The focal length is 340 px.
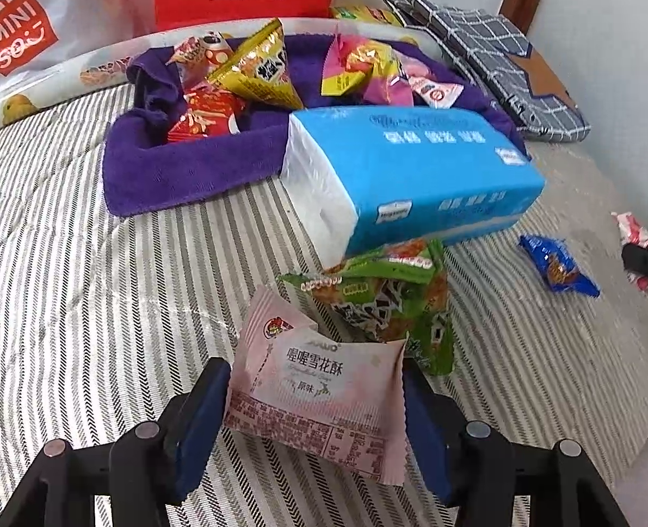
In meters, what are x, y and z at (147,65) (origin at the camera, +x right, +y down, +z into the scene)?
(-0.168, -0.194, 0.247)

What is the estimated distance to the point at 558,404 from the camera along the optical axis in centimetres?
15.7

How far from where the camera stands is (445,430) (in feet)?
0.23

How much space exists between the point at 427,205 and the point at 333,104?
0.601 ft

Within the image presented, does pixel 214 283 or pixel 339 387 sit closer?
pixel 339 387

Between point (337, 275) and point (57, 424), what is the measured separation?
15.6cm

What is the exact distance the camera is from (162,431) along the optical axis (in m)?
0.07

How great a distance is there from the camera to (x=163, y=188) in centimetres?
18.2

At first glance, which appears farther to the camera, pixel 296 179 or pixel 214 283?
pixel 296 179

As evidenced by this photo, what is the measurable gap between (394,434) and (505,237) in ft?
0.62

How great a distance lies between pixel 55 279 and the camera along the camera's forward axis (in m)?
0.15

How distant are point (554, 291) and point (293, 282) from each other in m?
0.18

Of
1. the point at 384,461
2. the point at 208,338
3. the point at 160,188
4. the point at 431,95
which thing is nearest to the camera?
the point at 384,461

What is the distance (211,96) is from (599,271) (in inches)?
14.55

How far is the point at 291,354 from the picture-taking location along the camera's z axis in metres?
0.11

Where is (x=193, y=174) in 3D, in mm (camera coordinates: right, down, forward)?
(-77, -54, 183)

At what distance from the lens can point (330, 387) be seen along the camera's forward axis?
0.353 feet

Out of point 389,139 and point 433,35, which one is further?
point 433,35

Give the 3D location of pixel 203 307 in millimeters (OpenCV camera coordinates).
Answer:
(-61, 22, 161)

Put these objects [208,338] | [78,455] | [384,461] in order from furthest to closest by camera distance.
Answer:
[208,338], [384,461], [78,455]

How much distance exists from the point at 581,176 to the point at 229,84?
1.430 ft

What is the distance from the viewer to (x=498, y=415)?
0.15m

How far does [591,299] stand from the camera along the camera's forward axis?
8.32 inches
